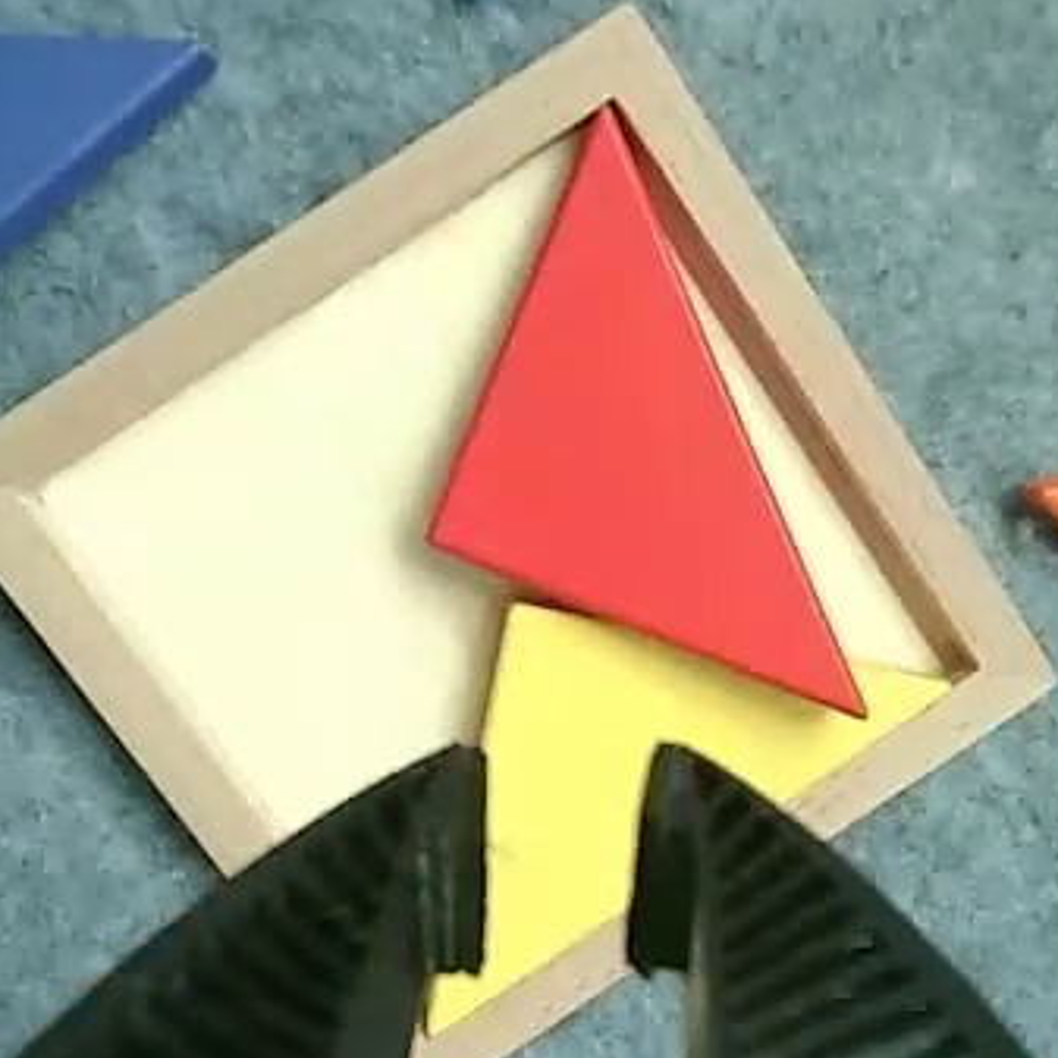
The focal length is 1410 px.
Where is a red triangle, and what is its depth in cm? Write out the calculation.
Location: (607, 488)
Edges: (431, 540), (734, 412)
Apparent size = sqrt((734 - 431)^2 + (540 - 412)^2) = 329 px
Physical size: about 4.8 cm
Distance from the camera = focal length * physical size / apparent size = 1410 * 4.8 / 329 = 20.6 cm
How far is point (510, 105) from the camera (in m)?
0.20
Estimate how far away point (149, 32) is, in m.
0.20
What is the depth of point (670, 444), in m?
0.21
